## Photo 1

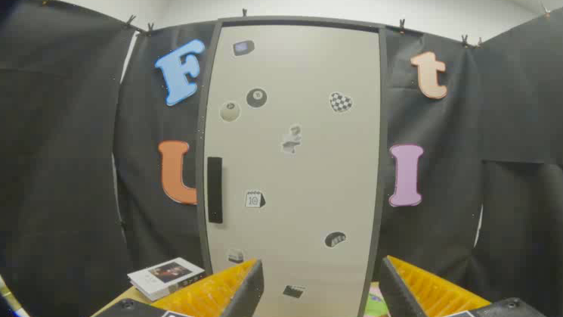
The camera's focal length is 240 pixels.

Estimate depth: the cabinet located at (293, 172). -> 47.0cm.
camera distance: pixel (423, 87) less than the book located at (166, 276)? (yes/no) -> No.
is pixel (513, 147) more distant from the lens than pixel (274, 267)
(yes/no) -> Yes.
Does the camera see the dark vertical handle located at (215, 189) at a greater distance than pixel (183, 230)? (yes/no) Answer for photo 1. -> No.
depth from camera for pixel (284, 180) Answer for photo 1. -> 47.2cm.
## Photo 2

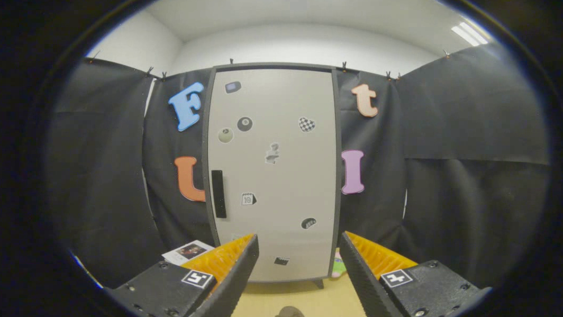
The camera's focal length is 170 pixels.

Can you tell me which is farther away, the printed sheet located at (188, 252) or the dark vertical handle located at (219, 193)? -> The printed sheet.
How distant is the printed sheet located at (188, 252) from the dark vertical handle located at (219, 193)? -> 56.2cm.
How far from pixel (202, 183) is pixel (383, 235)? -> 133.7cm.
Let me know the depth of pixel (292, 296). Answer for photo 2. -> 47.6cm.
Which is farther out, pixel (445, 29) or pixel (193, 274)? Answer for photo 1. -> Pixel (445, 29).
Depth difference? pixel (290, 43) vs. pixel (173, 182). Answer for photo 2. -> 18.5cm.
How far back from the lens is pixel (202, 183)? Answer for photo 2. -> 91.1cm.
